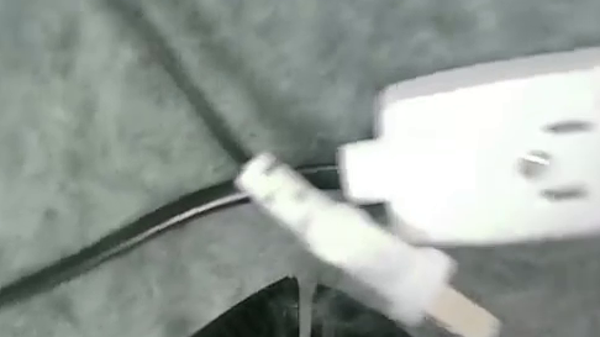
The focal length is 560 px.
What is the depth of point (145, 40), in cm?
10.9
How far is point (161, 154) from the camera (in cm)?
11.8
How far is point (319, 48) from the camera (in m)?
0.11
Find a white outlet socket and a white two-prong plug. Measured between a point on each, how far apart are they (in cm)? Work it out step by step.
White outlet socket: pixel (535, 147), depth ≈ 10.6 cm
White two-prong plug: pixel (351, 240), depth ≈ 10.6 cm
Gap across the image ≈ 3.9 cm
Depth gap = 10.6 - 10.6 = 0.0 cm
Total distance = sqrt(gap across the image^2 + depth gap^2) = sqrt(3.9^2 + 0.0^2) = 3.9 cm
